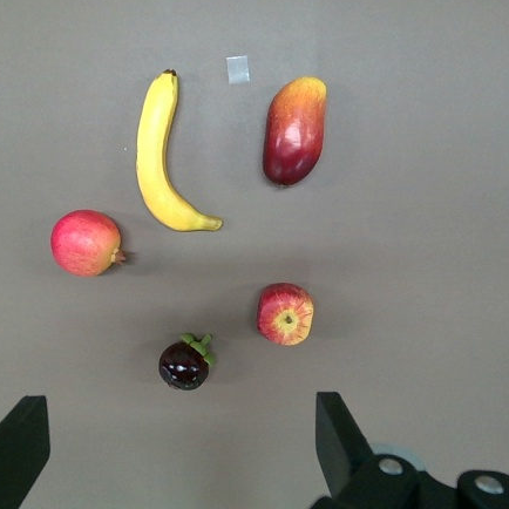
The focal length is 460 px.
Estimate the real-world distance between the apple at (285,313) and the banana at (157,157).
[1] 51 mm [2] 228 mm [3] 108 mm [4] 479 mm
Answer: [2] 228 mm
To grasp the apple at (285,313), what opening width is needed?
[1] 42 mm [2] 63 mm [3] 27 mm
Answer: [2] 63 mm
